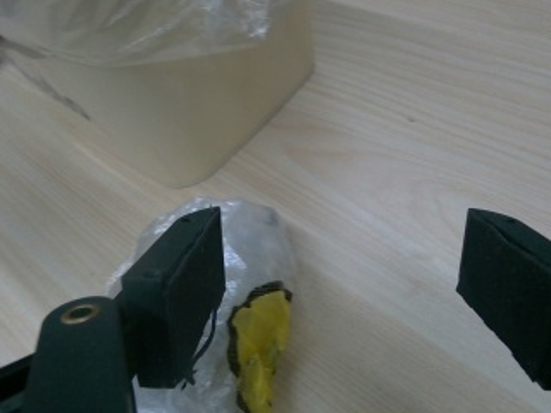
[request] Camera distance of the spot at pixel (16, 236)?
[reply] roughly 0.230 m
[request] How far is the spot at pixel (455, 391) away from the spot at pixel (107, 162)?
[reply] roughly 0.231 m
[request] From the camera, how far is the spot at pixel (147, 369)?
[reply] roughly 0.070 m
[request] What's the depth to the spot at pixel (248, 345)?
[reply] roughly 0.129 m
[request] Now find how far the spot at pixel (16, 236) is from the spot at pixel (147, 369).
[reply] roughly 0.204 m
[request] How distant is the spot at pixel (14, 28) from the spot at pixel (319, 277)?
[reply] roughly 0.154 m
